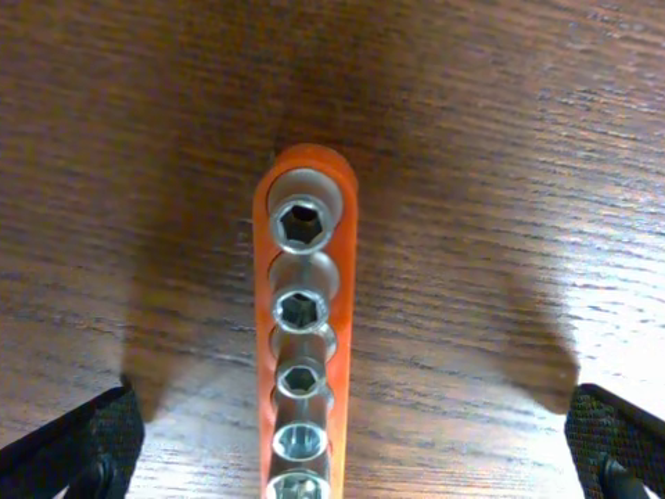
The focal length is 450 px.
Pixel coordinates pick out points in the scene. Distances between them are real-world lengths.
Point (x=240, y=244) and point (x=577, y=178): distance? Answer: ~2.4 in.
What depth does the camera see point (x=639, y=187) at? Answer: ~3.0 in.
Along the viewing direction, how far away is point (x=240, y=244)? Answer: ~3.3 in.
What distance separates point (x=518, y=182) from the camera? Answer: ~3.1 in.
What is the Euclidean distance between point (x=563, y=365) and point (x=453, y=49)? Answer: ~2.7 in.
